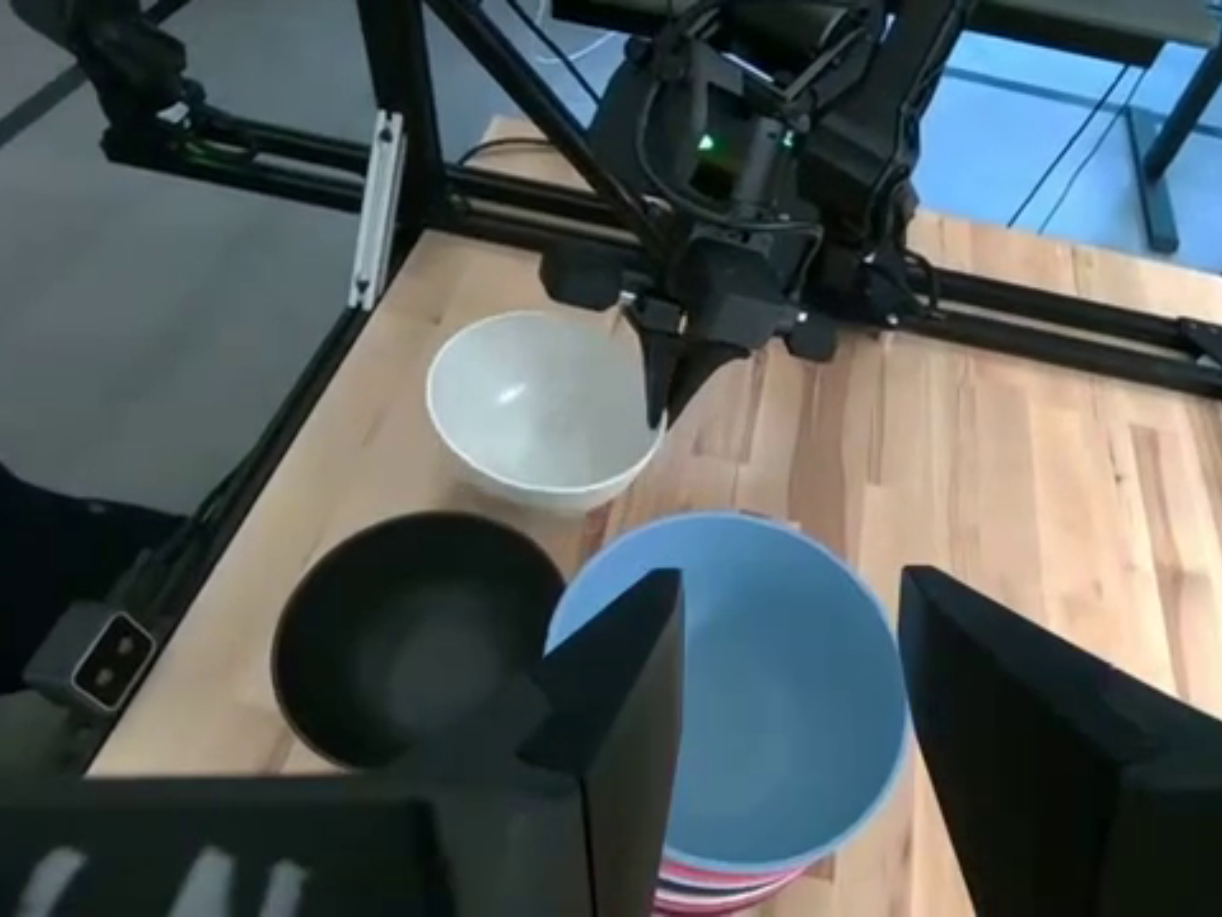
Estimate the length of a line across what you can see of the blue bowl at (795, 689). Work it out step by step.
True span ≈ 14.4 cm
Edge pixels: (657, 523), (837, 843)
Apparent span = √((837 − 657)² + (843 − 523)²) = 367 px
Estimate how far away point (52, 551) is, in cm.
74.3
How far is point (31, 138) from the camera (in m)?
2.008
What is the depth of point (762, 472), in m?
0.623
